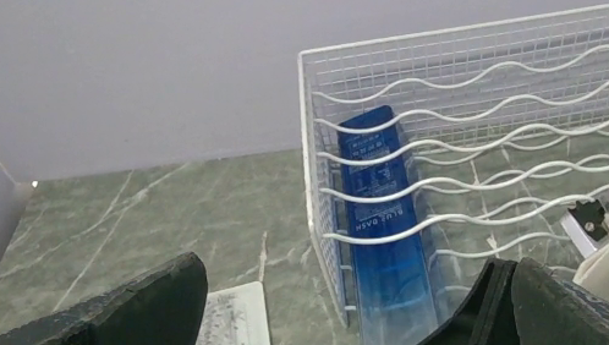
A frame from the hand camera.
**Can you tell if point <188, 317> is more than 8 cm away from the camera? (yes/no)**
yes

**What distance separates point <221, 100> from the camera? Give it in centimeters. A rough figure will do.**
59

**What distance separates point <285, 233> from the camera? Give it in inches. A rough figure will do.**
21

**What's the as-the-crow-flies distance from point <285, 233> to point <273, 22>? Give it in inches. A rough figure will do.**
8

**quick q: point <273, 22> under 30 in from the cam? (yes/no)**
yes

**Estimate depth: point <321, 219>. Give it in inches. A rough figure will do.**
15

